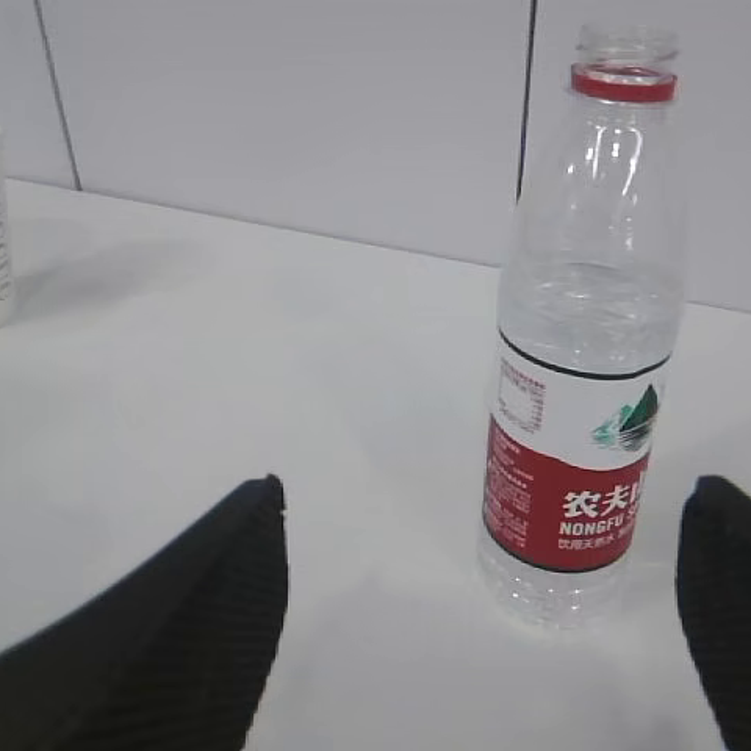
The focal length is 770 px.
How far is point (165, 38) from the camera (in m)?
0.596
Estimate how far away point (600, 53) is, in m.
0.218
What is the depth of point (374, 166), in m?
0.597
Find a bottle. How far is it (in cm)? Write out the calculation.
Pixel: (593, 277)
Endpoints: (500, 307), (673, 342)
Span in pixels = sqrt((673 - 500)^2 + (342 - 307)^2) = 177 px
Real span ≈ 5.9 cm
Distance from the camera = focal length * real span / span in pixels = 770 * 5.9 / 177 = 25.7 cm
